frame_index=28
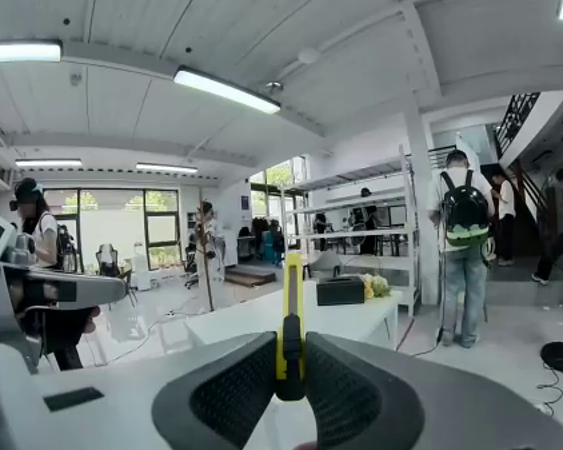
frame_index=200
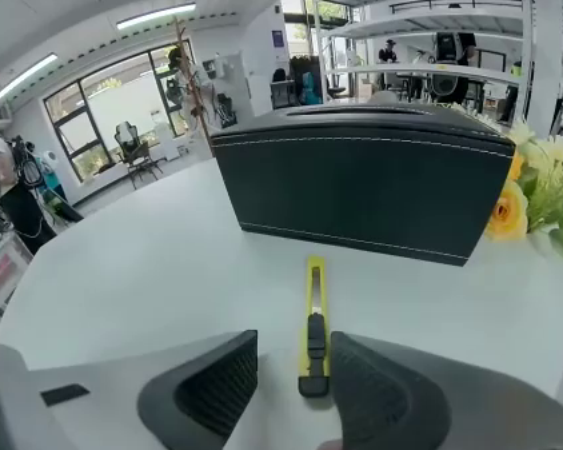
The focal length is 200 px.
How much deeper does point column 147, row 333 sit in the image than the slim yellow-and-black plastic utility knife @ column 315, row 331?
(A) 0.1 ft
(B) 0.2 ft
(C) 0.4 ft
(A) 0.1 ft
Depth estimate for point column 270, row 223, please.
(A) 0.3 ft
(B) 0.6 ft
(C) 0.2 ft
(B) 0.6 ft
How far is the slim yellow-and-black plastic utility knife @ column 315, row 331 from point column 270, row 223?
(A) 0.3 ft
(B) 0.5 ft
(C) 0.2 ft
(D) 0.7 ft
(A) 0.3 ft
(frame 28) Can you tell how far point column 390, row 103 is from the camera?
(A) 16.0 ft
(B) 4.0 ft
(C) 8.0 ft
(C) 8.0 ft
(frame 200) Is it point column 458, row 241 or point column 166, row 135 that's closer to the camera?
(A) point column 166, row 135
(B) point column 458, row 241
(B) point column 458, row 241
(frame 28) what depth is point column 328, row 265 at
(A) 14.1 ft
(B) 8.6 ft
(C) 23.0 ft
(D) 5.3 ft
(B) 8.6 ft
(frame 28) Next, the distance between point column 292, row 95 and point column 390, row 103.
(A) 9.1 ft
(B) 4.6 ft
(B) 4.6 ft
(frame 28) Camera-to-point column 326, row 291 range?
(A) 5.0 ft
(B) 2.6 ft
(B) 2.6 ft
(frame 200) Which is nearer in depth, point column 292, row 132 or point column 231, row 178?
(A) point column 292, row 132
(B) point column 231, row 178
(A) point column 292, row 132
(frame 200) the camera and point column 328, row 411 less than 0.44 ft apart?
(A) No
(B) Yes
(B) Yes
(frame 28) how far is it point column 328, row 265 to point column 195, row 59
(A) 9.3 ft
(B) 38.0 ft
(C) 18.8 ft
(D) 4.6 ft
(A) 9.3 ft
